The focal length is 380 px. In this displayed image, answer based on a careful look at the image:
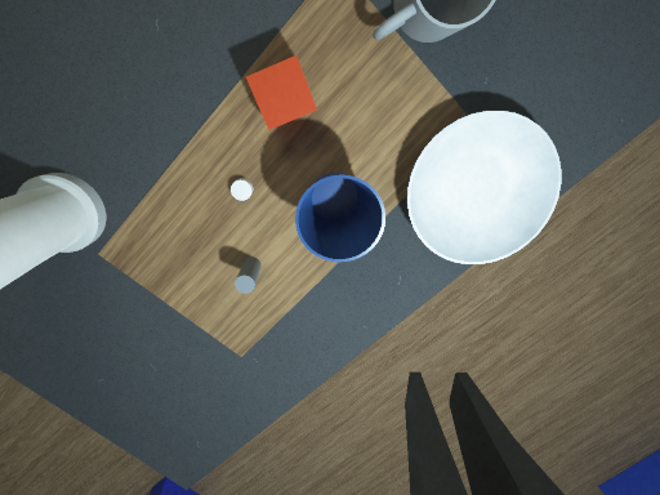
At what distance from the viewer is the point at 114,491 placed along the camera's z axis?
4.817ft

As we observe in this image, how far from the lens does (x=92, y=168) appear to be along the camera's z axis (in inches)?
17.11

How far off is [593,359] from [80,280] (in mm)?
1562

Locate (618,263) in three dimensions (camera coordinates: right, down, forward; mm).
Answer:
(924, 52, 1233)

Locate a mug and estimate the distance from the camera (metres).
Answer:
(426, 23), 0.343 metres

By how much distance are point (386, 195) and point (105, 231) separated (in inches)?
13.35

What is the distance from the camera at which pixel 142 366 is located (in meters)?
0.528

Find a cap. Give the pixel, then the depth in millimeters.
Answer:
(241,190), 438 millimeters

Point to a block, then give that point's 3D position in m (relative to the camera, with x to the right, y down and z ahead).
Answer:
(281, 93), at (-0.046, -0.147, 0.368)

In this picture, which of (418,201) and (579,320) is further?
(579,320)

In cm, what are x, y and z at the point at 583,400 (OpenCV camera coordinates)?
(93.6, 56.4, 142.0)

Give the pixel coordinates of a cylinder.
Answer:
[248,275]

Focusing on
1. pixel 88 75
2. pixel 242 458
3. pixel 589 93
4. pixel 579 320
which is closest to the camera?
pixel 88 75

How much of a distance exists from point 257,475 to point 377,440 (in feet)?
1.576

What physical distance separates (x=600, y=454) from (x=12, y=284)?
76.94 inches

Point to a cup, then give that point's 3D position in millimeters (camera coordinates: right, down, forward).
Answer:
(339, 218), at (12, -35, 463)

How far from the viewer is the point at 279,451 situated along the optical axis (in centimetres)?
143.8

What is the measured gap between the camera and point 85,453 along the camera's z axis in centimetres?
139.7

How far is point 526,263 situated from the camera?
47.94 inches

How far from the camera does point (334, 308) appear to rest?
0.510 metres

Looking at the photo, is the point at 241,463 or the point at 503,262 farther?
the point at 241,463

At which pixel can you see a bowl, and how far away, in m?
(484, 187), 0.458 m

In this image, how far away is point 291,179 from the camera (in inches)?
17.65
